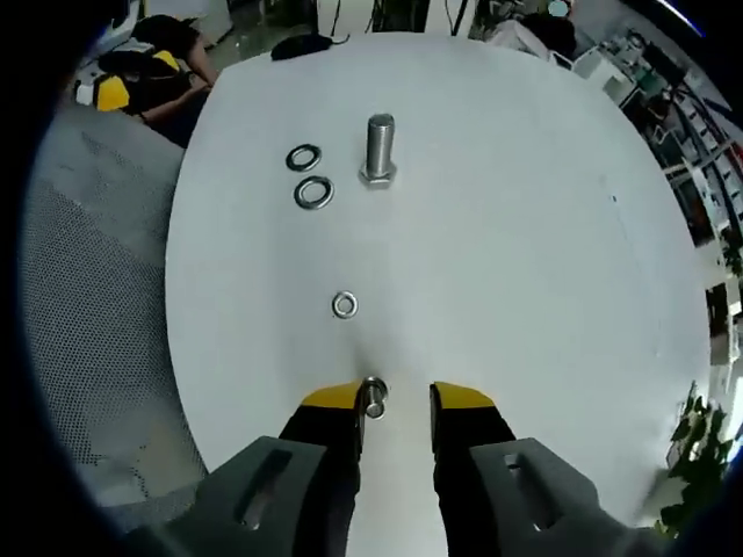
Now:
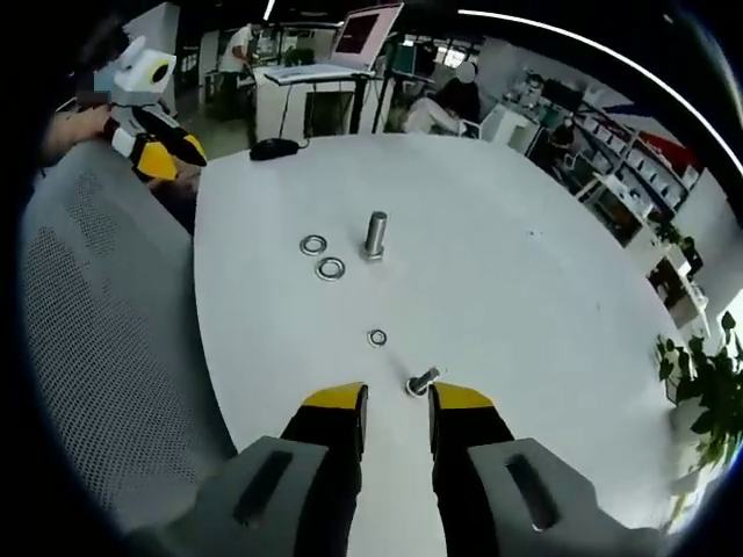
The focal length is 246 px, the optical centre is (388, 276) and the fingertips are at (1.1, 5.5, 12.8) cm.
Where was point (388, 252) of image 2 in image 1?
[402, 175]
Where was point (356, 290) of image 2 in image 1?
[339, 226]
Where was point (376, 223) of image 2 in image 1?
[377, 132]
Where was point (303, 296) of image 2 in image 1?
[275, 227]
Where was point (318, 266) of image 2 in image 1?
[300, 187]
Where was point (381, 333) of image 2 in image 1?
[350, 301]
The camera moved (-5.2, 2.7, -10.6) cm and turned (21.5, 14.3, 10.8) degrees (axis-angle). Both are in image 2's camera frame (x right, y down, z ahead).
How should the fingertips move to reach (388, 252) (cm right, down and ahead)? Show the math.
In image 1: (402, 175)
Lens distortion: small
Corrected for the turn = (402, 175) rotated by (-21.5, -14.3, -10.8) degrees = (331, 276)
Parallax in x = 331 - 388 = -57 px
Pixels from centre = 331 - 388 = -57 px
Depth = (focal length * move right - pixels from centre * move ahead) / parallax = (246 * (-5.2) - (-57) * (-10.6)) / (-57) = (-1279.2 - 604.2) / (-57) = -1883.4 / (-57) = 33.0 cm
Right of the camera = (x - centre x) * depth / focal length = (388 - 388) * 33.0 / 246 = 0.0 cm
Down from the camera = (y - centre y) * depth / focal length = (252 - 276) * 33.0 / 246 = -3.2 cm
Offset = (right, down, depth) - fingertips = (0.0, -3.2, 33.0) - (1.1, 5.5, 12.8) = (-1.1, -8.7, 20.2) cm
Would closing now pinch that exact spot? no
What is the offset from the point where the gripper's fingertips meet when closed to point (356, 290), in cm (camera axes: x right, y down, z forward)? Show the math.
In image 1: (339, 226)
Lens distortion: small
Corrected for the turn = (339, 226) rotated by (-21.5, -14.3, -10.8) degrees = (269, 336)
Parallax in x = 269 - 356 = -87 px
Pixels from centre = 269 - 388 = -119 px
Depth = (focal length * move right - pixels from centre * move ahead) / parallax = (246 * (-5.2) - (-119) * (-10.6)) / (-87) = (-1279.2 - 1261.4) / (-87) = -2540.6 / (-87) = 29.2 cm
Right of the camera = (x - centre x) * depth / focal length = (356 - 388) * 29.2 / 246 = -3.8 cm
Down from the camera = (y - centre y) * depth / focal length = (290 - 276) * 29.2 / 246 = 1.7 cm
Offset = (right, down, depth) - fingertips = (-3.8, 1.7, 29.2) - (1.1, 5.5, 12.8) = (-4.9, -3.8, 16.4) cm
Would closing now pinch that exact spot? no
